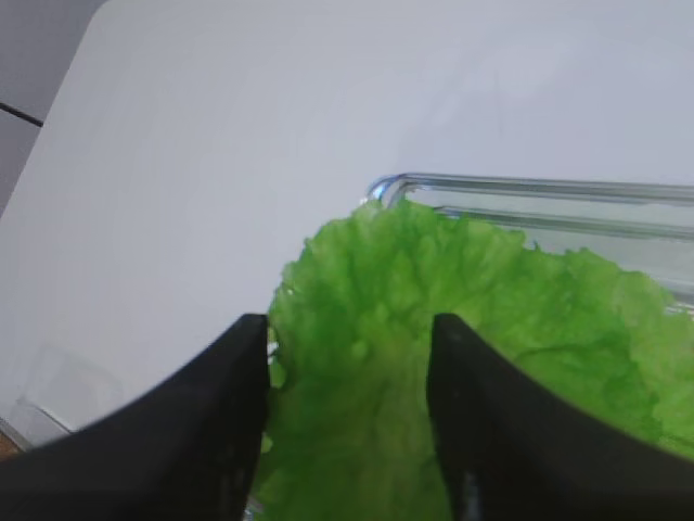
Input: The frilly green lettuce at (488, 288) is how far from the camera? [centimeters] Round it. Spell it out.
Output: sixteen centimetres
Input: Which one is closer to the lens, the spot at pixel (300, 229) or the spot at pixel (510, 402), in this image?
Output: the spot at pixel (510, 402)
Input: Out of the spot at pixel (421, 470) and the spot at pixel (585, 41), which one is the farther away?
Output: the spot at pixel (585, 41)
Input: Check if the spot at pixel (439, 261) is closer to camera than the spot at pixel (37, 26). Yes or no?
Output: yes
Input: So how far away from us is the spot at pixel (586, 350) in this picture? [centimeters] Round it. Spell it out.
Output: fifteen centimetres
